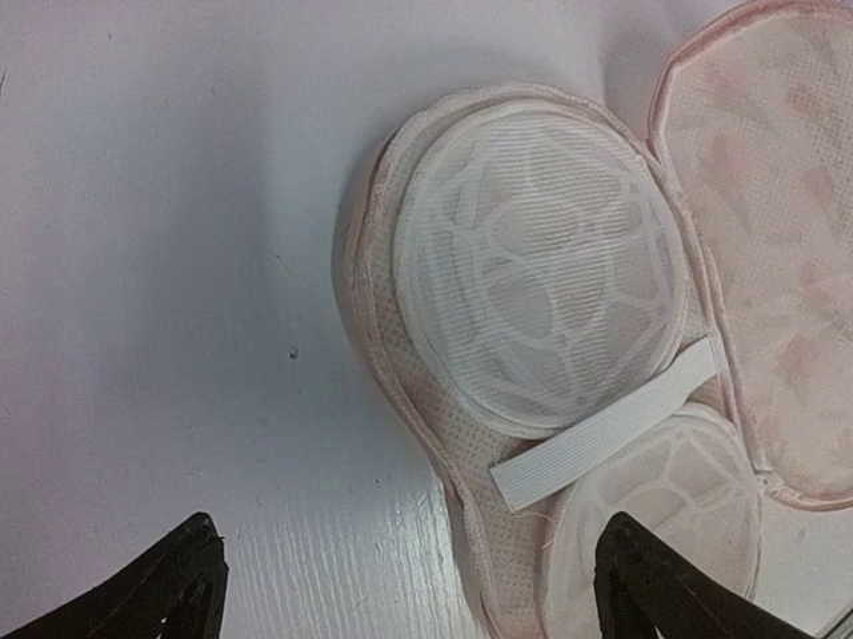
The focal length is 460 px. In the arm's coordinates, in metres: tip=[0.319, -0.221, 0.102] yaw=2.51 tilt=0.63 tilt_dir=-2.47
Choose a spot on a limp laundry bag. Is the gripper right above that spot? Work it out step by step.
Limp laundry bag: at (552, 332)
Where the gripper would land: (369, 472)
Error right in the image ≈ 0.080 m
Error up in the image ≈ 0.061 m
Image right, in the arm's axes = (cos(yaw), sin(yaw)) = (cos(2.51), sin(2.51)) = (-0.807, 0.590)
Image up, in the arm's axes = (-sin(yaw), cos(yaw)) = (-0.590, -0.807)
Move = error right × image right + error up × image up = 0.080 × (-0.807, 0.590) + 0.061 × (-0.590, -0.807) = (-0.101, -0.002) m
Target = tip + move = (0.319, -0.221) + (-0.101, -0.002) = (0.218, -0.223) m
Distance to move = √((-0.101)² + (-0.002)²) = 0.101 m
Lined up (within 0.02 m)? 0.101 ≥ 0.02, so no
